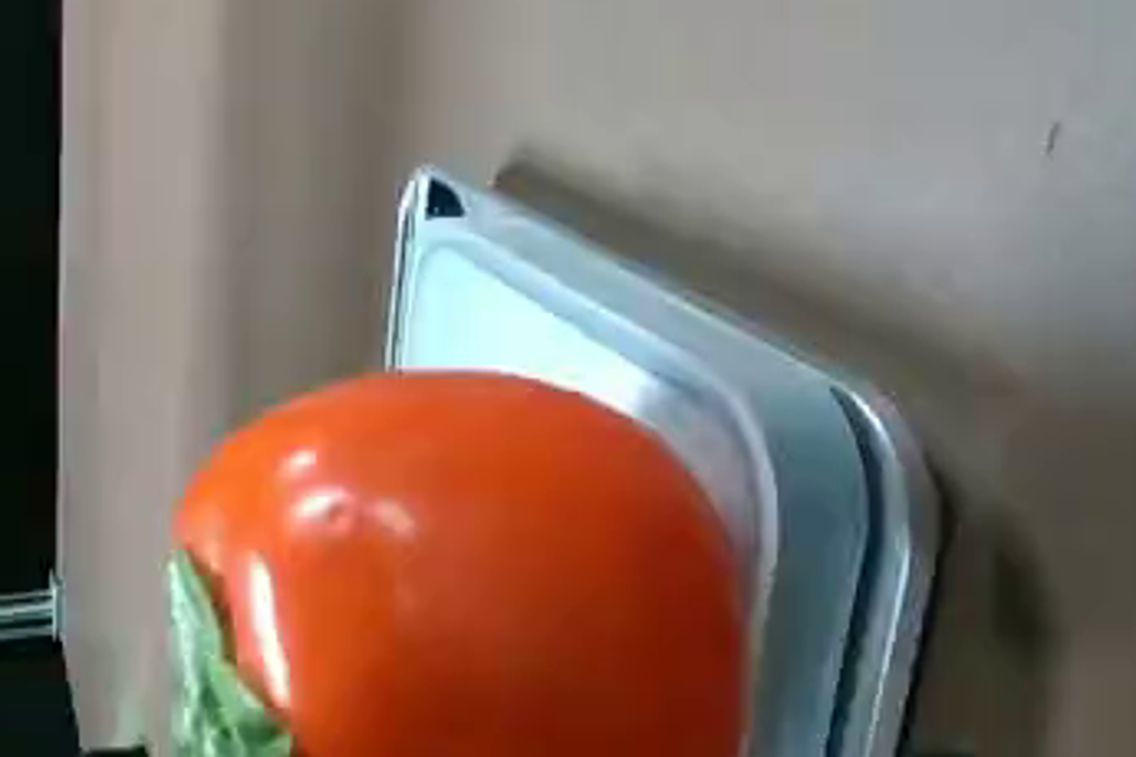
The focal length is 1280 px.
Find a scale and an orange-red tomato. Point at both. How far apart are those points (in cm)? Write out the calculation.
Scale: pixel (814, 475), depth ≈ 16.5 cm
Orange-red tomato: pixel (469, 577), depth ≈ 13.4 cm
Difference in the image plane ≈ 4.2 cm
Depth difference = 16.5 − 13.4 = 3.1 cm
Distance = √(difference in the image plane² + depth difference²) = √(4.2² + 3.1²) = 5.2 cm
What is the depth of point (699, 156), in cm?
24.3
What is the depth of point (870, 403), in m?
0.173
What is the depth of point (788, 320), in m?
0.219
